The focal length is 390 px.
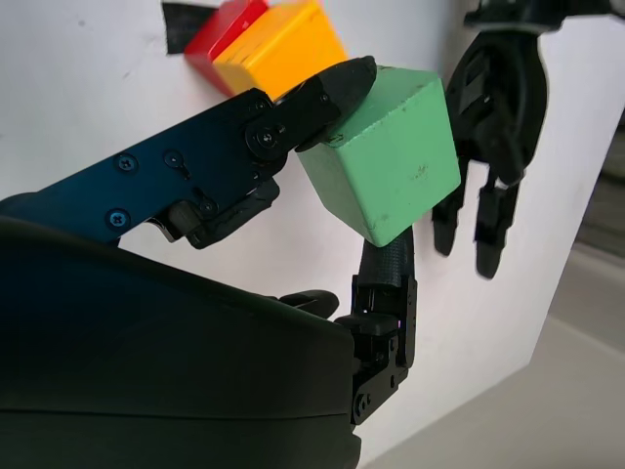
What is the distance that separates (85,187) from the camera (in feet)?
0.221

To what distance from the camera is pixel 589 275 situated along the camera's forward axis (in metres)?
1.415

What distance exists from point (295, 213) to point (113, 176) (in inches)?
10.03

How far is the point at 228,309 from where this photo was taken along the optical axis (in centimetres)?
6.6

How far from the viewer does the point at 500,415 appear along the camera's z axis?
637 millimetres

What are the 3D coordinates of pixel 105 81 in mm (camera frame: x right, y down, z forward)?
(-128, -92, 226)

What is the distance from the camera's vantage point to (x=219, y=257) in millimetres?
302

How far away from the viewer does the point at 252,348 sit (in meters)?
0.069

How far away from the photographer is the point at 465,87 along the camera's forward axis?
0.278 metres

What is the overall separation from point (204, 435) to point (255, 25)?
0.664 ft

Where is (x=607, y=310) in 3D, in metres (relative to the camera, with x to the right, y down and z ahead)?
(0.976, 0.253, 1.289)

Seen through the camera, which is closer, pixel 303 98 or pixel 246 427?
pixel 246 427

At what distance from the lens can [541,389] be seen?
726mm

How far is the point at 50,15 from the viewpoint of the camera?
0.203 meters

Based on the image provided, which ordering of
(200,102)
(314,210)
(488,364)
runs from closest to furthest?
(200,102) < (314,210) < (488,364)

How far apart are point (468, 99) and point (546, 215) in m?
0.391

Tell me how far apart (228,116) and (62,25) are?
0.193m

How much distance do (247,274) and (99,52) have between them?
18.4 centimetres

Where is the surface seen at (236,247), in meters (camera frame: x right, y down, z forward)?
(-0.066, 0.010, 0.306)

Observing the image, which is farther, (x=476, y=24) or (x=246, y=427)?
(x=476, y=24)

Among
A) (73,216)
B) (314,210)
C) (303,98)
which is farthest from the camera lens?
(314,210)

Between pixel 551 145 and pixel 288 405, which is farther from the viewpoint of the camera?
pixel 551 145

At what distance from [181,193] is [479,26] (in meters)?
0.298
